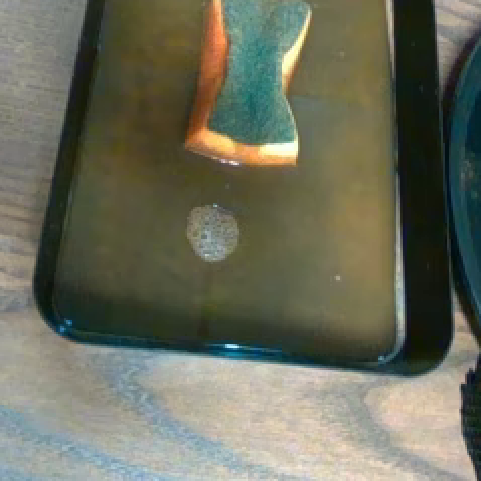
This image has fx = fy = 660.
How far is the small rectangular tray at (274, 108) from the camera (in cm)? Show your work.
Real size ~ 18.9 cm
Edge pixels: (73, 87), (439, 126)
Apparent size = sqrt((439 - 73)**2 + (126 - 87)**2) = 368 px
Distance = focal length * real size / apparent size = 660 * 18.9 / 368 = 33.9 cm
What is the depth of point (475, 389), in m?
0.094
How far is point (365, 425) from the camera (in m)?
0.310
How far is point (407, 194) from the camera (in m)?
0.348
